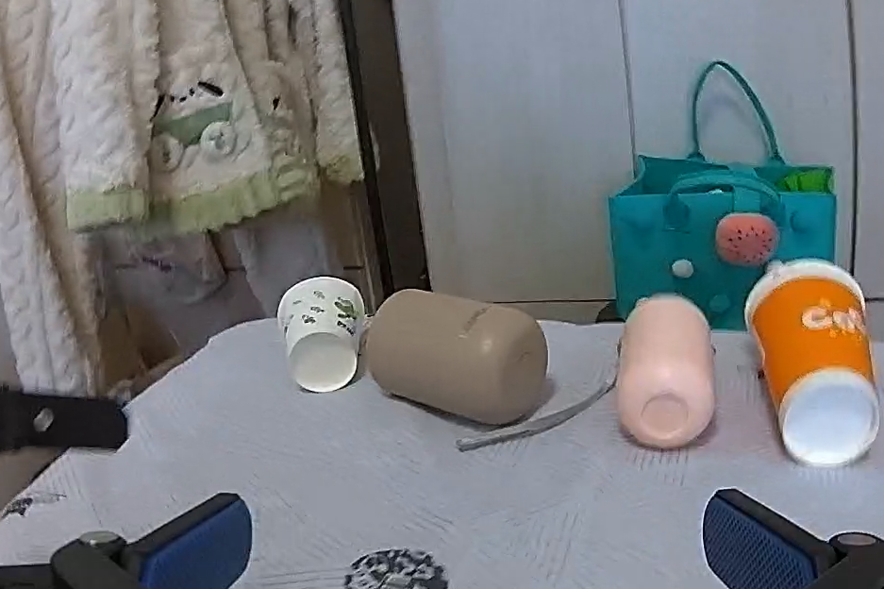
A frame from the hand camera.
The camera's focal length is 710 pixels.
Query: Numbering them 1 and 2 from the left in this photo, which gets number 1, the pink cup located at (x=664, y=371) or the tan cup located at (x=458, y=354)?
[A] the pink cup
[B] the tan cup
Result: [B]
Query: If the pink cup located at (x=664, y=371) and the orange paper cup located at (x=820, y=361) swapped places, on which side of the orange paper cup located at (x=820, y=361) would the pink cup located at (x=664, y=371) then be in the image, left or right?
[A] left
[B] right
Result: [B]
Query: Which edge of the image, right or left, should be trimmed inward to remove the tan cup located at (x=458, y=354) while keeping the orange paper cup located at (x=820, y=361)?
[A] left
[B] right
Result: [A]
